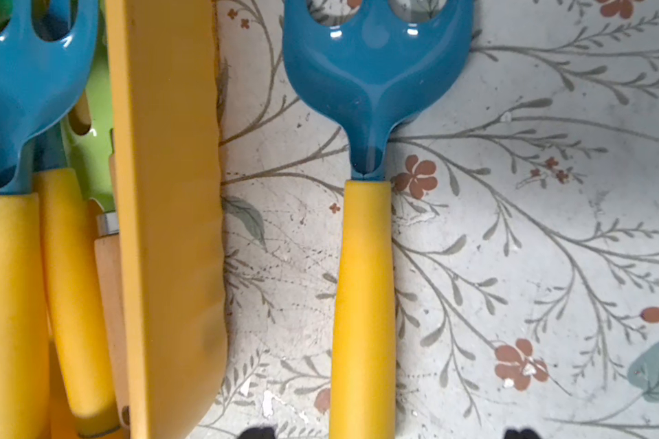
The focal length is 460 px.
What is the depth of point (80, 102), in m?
0.20
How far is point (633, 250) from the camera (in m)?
0.17
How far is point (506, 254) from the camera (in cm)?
17.4
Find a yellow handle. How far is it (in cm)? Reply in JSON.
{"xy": [365, 296], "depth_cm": 16.8}
